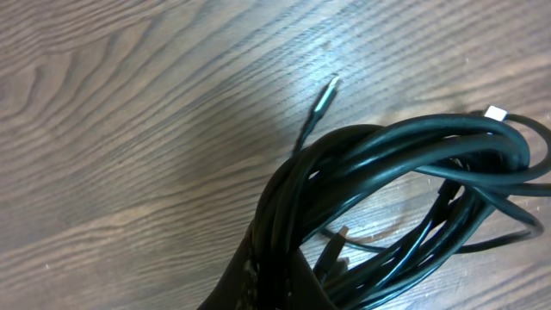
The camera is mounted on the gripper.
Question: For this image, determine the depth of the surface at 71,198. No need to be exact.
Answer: Approximately 0.22 m.

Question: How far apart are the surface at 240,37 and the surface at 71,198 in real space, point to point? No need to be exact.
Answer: Approximately 0.19 m.

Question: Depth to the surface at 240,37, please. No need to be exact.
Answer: Approximately 0.20 m.

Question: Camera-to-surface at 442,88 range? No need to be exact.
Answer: Approximately 0.20 m.

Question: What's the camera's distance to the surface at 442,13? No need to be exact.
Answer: Approximately 0.19 m.

